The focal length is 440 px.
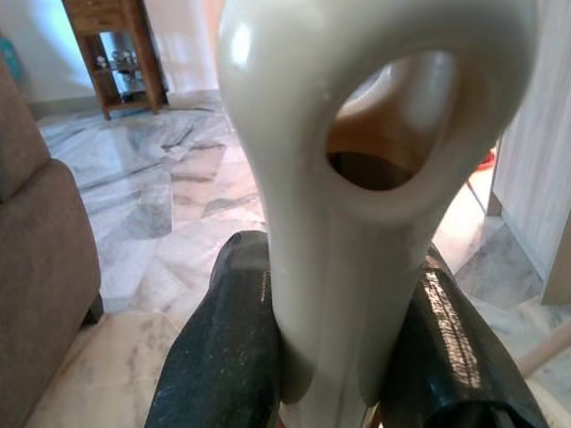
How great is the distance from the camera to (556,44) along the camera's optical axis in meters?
0.899

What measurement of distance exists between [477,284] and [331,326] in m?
1.150

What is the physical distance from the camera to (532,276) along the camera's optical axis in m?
1.088

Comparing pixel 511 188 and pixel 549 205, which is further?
pixel 511 188

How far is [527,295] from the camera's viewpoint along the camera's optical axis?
1042 mm

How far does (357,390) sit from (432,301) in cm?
2.0

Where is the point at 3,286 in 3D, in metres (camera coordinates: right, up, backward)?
(-0.507, -0.131, -0.789)

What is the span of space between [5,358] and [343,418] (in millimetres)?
899

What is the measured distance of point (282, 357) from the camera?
7.1cm

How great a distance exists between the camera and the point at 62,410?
931mm

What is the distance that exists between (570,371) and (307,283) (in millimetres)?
1028

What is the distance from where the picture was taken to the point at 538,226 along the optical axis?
3.343 feet

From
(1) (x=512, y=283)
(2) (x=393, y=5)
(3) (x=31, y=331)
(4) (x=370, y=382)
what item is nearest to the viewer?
(2) (x=393, y=5)

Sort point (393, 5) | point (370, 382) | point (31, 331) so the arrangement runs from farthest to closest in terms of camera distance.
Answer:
point (31, 331) → point (370, 382) → point (393, 5)

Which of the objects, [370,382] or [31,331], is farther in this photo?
[31,331]

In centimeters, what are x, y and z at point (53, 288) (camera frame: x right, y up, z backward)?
(-47.4, -15.3, -89.7)

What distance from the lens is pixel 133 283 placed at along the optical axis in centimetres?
126.0

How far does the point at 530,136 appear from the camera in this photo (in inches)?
40.73

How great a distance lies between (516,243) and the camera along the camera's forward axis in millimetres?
1204

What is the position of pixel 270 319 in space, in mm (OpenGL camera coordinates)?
(-2, -17, -68)
